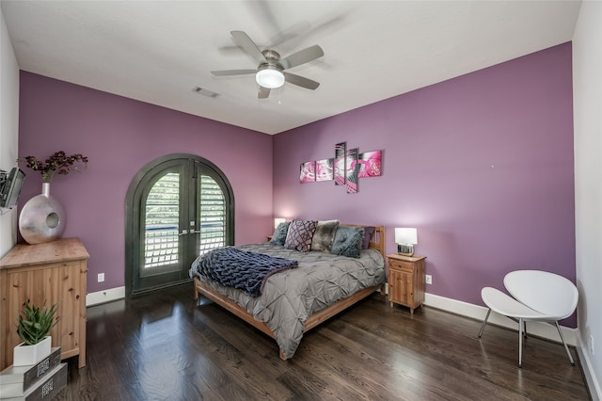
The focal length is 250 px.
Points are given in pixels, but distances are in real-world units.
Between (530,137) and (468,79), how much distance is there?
1002mm

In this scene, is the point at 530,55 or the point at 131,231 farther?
the point at 131,231

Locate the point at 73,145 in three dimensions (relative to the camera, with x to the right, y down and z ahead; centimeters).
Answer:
(-305, -74, 330)

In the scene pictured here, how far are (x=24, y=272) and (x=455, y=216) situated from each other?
432cm

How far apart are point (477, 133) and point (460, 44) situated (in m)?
1.06

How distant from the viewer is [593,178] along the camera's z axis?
180 centimetres

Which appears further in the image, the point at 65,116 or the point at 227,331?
the point at 65,116

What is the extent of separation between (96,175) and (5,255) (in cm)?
153

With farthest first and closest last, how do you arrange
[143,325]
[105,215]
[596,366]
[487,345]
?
[105,215]
[143,325]
[487,345]
[596,366]

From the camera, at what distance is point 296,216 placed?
17.0ft

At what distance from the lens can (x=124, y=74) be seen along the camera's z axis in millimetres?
3061

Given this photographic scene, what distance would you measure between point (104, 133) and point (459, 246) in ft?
16.7

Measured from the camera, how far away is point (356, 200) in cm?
418

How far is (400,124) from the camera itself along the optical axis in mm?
3658

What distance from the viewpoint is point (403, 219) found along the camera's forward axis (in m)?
3.63

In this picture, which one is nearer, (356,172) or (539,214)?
(539,214)

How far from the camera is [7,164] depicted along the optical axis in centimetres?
237

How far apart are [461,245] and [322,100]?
2.81m

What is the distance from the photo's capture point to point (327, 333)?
105 inches

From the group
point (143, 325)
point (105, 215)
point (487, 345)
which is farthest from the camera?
point (105, 215)

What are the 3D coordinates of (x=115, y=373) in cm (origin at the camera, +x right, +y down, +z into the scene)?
(-154, 143, 203)

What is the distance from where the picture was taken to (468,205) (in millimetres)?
3041

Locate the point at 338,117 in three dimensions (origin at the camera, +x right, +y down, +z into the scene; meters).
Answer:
(0.67, -1.51, 4.45)
